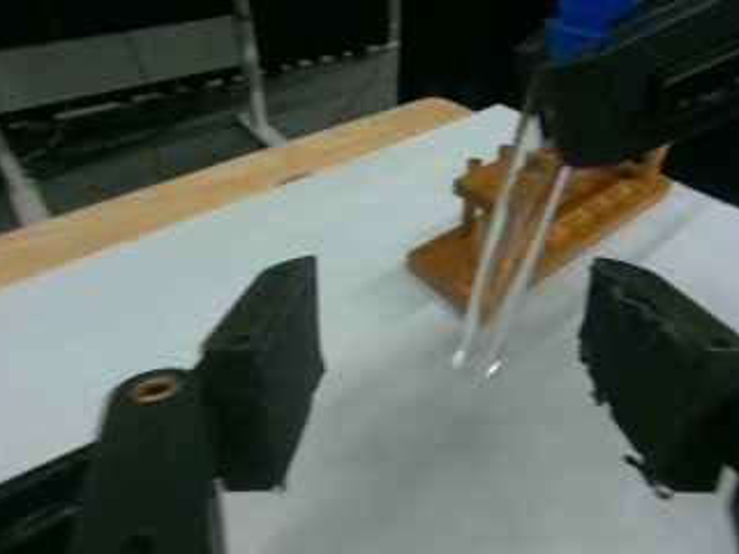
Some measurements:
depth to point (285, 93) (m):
2.159
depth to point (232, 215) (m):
0.390
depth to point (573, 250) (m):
0.344
